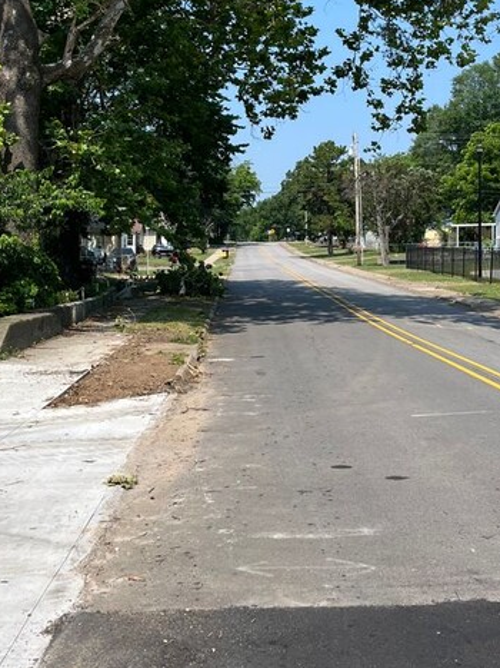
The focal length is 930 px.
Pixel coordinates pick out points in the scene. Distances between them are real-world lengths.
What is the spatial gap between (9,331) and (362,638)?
11288 millimetres

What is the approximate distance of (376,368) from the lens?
14451 mm

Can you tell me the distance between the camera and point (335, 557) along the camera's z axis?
5.77 metres

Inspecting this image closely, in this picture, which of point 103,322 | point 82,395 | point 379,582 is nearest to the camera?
point 379,582

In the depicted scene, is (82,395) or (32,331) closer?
(82,395)

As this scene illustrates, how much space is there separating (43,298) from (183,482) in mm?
11648

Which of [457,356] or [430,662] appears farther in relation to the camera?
[457,356]

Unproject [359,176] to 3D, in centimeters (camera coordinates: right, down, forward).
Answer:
(794, -1141, 6687)

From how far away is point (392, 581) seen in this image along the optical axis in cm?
534

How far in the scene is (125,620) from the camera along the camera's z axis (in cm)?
491

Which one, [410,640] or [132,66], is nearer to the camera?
[410,640]

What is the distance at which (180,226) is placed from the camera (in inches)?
956

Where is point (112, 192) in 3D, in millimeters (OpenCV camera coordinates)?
(-3035, -3120, 20402)

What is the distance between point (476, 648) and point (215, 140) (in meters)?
25.8

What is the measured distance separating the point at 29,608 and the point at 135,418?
524 centimetres

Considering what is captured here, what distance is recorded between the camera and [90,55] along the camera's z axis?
19.4 m

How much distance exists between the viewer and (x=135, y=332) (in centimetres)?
1854

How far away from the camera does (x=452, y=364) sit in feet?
48.9

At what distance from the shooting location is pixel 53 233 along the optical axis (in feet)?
68.6

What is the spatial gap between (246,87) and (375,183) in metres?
43.9

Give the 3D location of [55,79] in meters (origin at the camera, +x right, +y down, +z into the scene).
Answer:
(-4.11, -5.36, 19.34)

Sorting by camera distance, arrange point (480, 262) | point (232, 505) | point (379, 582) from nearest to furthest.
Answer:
point (379, 582) → point (232, 505) → point (480, 262)

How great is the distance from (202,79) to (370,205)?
154ft
